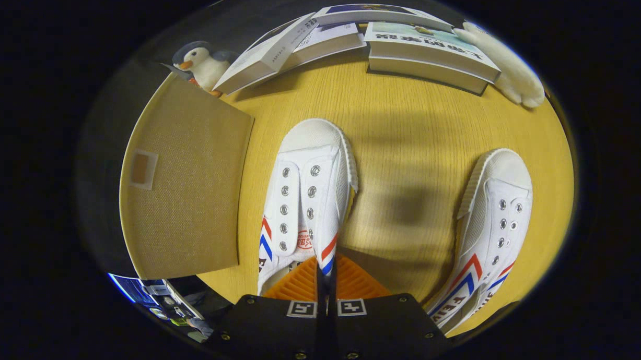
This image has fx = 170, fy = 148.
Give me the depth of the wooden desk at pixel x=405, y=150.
Around 16 centimeters
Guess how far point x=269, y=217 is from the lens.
Around 15 centimeters
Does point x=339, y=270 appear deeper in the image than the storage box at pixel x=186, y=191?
No
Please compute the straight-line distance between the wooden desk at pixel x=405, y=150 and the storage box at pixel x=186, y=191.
Around 24 centimeters
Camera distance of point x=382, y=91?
Around 18 centimeters
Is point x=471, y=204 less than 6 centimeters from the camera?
No
